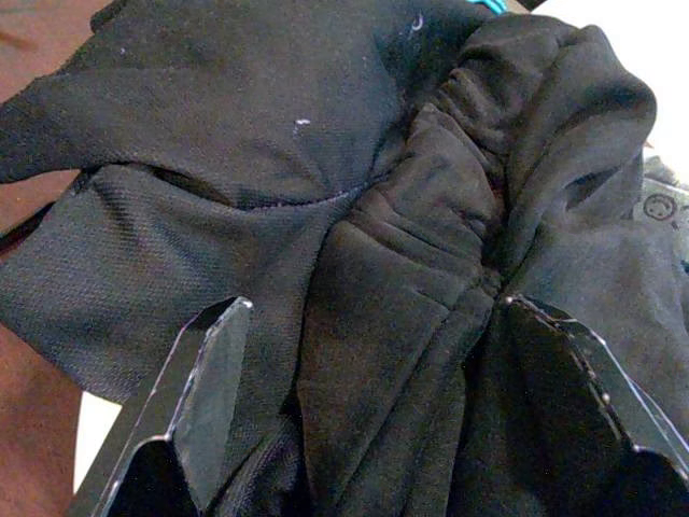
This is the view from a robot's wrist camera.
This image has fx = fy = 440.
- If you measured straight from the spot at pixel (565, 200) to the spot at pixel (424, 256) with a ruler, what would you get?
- 49 mm
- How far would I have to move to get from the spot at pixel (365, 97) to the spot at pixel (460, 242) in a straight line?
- 57 mm
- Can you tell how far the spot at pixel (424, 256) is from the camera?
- 117 mm
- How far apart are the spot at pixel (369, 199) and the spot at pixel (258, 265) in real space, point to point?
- 38 mm
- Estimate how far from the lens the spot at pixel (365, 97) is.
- 141 mm
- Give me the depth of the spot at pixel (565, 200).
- 130 mm
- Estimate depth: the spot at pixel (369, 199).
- 128 mm
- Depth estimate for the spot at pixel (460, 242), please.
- 123 mm
